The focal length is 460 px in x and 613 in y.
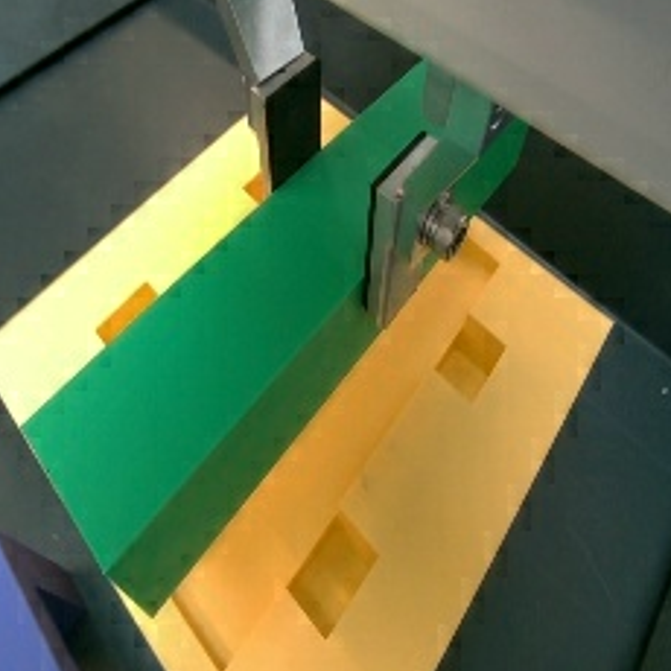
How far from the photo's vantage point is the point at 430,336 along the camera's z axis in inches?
9.55

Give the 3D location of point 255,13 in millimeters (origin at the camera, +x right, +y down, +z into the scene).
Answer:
(-21, -63, 118)

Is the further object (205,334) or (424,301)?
(424,301)

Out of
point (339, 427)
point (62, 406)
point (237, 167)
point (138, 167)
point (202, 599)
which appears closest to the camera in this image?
point (62, 406)

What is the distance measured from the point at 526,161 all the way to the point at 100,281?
25.9 centimetres

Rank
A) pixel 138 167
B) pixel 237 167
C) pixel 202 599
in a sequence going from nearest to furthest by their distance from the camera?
pixel 202 599 < pixel 237 167 < pixel 138 167

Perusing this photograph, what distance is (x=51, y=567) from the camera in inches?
8.09

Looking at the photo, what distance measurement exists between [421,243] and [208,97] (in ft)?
1.06

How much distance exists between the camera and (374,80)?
33.6 centimetres

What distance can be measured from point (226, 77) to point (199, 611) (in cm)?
33.6

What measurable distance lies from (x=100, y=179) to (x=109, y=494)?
300 millimetres

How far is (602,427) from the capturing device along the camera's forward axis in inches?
10.70

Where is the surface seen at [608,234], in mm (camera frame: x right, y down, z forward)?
(164, -45, 280)

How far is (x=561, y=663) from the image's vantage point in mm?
220

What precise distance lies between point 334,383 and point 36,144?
0.34 m

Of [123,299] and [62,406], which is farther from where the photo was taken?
[123,299]

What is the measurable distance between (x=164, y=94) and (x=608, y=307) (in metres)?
0.36

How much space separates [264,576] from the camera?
190 millimetres

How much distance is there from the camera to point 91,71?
0.40 metres

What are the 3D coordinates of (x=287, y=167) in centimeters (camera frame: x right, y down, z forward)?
(-1.5, -4.0, 14.4)

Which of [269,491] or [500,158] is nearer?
[500,158]

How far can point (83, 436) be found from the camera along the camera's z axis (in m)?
0.10

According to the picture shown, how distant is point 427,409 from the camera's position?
8.35 inches
